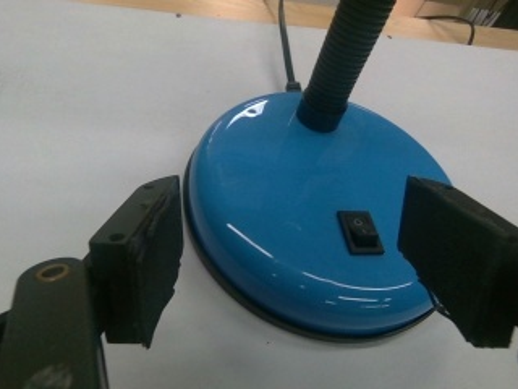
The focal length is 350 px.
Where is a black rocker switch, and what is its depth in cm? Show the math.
Location: (360, 232)
Endpoints: (352, 210), (367, 253)
Size in pixels = √((367 - 352)² + (253 - 210)²) = 46 px
Real size ≈ 2.0 cm
Depth = focal length · real size / size in pixels = 350 · 2.0 / 46 = 15.2 cm
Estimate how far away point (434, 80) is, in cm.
30.4
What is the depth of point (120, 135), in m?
0.192
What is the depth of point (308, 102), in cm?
18.1
